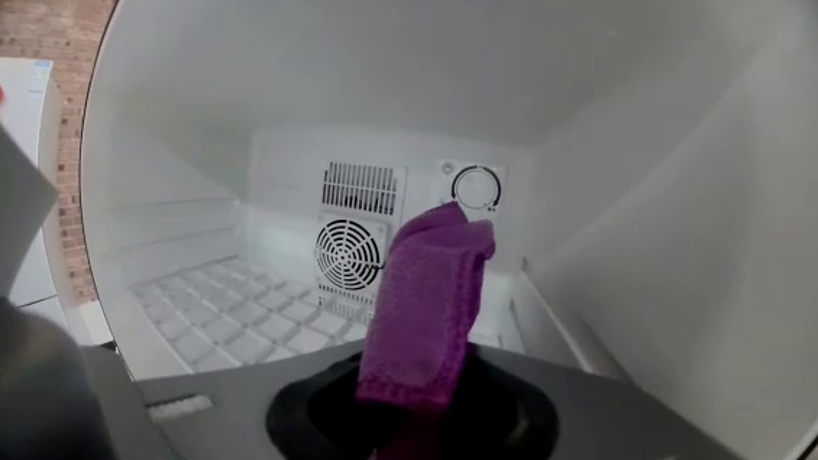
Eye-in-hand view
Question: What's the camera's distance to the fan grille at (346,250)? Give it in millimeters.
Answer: 225 mm or so.

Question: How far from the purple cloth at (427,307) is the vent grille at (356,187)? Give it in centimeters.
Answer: I'd say 17.3 cm.

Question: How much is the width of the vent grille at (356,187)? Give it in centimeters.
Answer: The vent grille at (356,187): about 4.6 cm.

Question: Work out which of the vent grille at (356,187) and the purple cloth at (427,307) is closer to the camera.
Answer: It looks like the purple cloth is nearer.

